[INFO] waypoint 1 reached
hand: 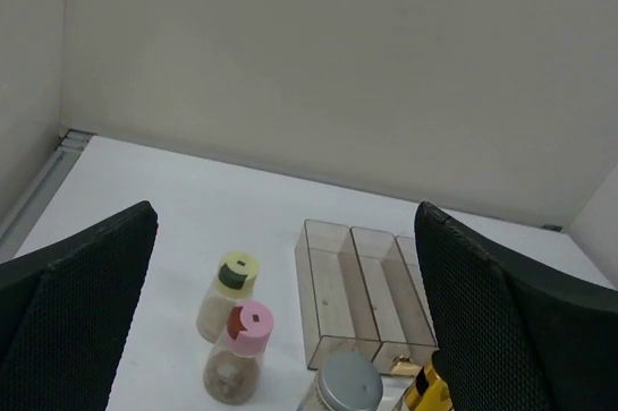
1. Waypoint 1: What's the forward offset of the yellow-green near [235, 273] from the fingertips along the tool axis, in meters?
0.136 m.
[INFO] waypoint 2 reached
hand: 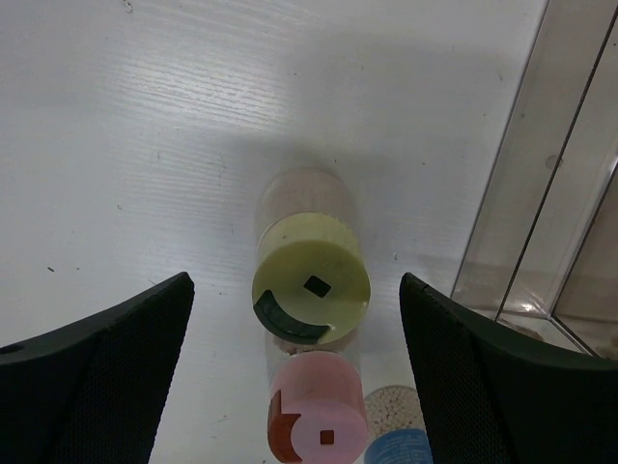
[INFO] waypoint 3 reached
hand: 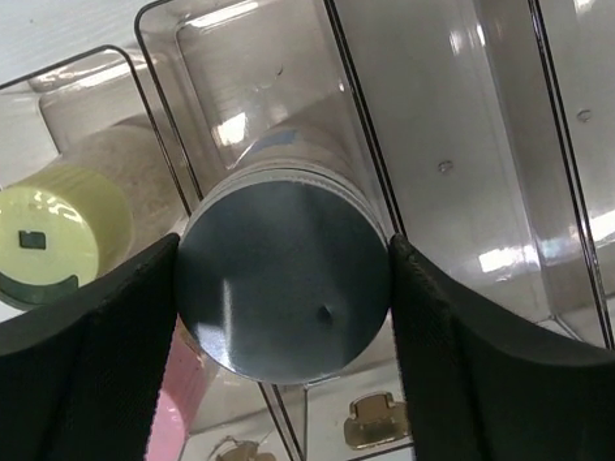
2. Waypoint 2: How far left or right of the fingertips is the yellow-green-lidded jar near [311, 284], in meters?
Right 0.007 m.
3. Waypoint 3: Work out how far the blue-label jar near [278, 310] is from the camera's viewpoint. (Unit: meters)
0.134 m.
